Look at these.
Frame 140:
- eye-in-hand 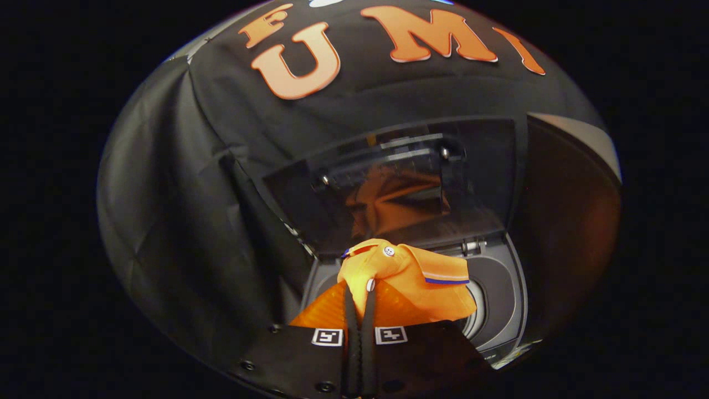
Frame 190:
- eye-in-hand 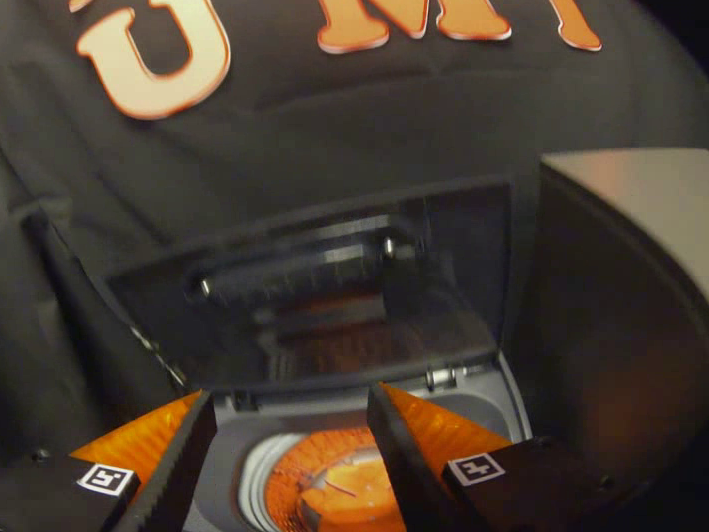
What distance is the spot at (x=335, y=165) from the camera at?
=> 0.559 meters
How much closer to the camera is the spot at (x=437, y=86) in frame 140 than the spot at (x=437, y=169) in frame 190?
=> 0.219 meters
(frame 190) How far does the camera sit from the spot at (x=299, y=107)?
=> 0.487 meters
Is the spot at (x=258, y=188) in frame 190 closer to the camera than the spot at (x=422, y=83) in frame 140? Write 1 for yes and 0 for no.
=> 0
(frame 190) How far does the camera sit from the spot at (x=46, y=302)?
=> 0.455 meters
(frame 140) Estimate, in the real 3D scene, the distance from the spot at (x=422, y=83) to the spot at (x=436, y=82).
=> 0.043 meters
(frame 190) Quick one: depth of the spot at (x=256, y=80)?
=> 0.447 meters
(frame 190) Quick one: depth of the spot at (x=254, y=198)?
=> 0.592 meters
